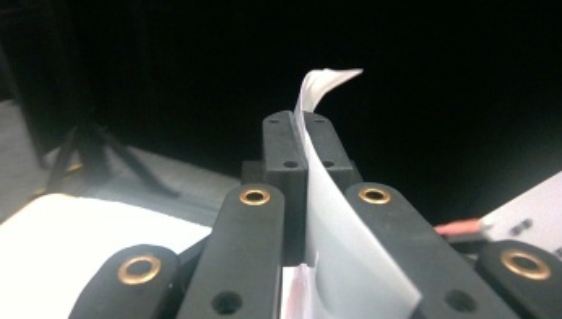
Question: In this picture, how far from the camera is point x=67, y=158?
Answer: 148.3 cm.

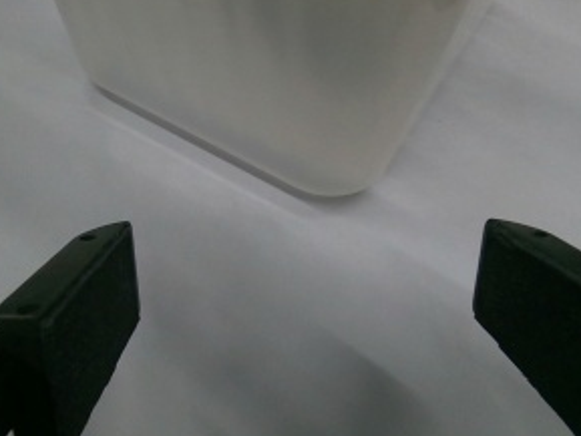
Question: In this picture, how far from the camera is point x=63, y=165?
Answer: 15.1 cm.

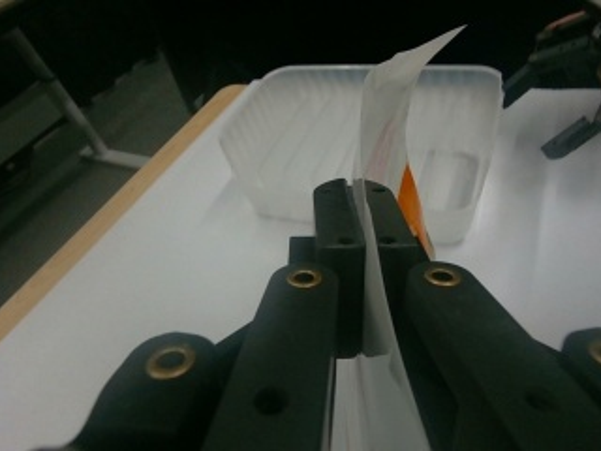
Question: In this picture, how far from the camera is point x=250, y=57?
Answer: 161.2 cm.

